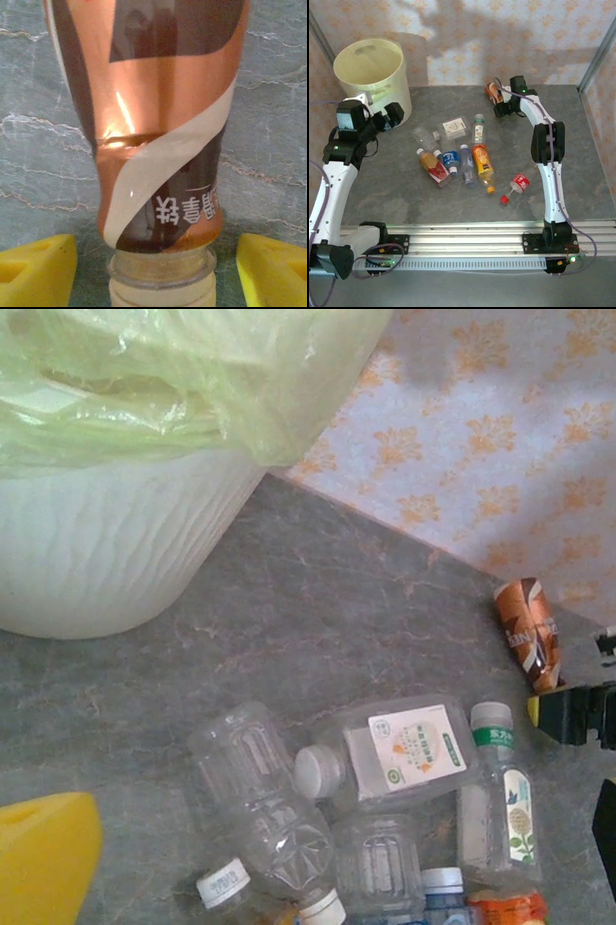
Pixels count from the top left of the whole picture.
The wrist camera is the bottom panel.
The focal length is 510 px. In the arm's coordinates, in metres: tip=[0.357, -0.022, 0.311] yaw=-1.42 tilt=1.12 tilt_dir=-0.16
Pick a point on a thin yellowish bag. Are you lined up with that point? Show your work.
Thin yellowish bag: at (128, 374)
Where the gripper would land if lowered straight down: (94, 899)
Error right in the image ≈ -0.062 m (as if seen from straight overhead; perspective puts the point's pixel right of the landing spot)
Error up in the image ≈ 0.136 m
Image right, in the arm's axes = (cos(yaw), sin(yaw)) = (cos(-1.42), sin(-1.42)) = (0.150, -0.989)
Image up, in the arm's axes = (-sin(yaw), cos(yaw)) = (0.989, 0.150)
Move = error right * image right + error up * image up = -0.062 * (0.150, -0.989) + 0.136 * (0.989, 0.150) = (0.125, 0.082) m
Goal = tip + move = (0.357, -0.022) + (0.125, 0.082) = (0.482, 0.060) m
Length of the move = sqrt(0.125^2 + 0.082^2) = 0.149 m
Lined up (within 0.02 m)? 0.149 >= 0.02, so no
